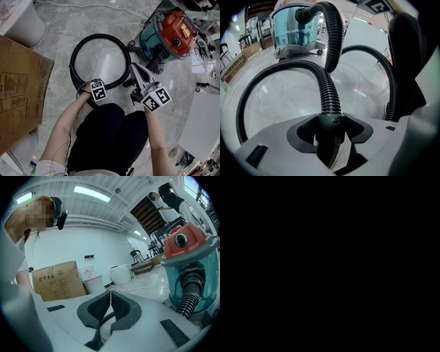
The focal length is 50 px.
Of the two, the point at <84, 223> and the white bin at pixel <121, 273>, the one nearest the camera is the white bin at pixel <121, 273>.
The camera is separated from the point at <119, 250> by 8.0 feet.
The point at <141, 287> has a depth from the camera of 2.3 feet.
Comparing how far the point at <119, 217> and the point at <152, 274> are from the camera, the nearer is the point at <152, 274>.
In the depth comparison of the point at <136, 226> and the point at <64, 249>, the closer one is the point at <64, 249>.
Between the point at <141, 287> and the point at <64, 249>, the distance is 6.7 feet.
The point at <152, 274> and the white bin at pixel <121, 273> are 2.4 feet apart.
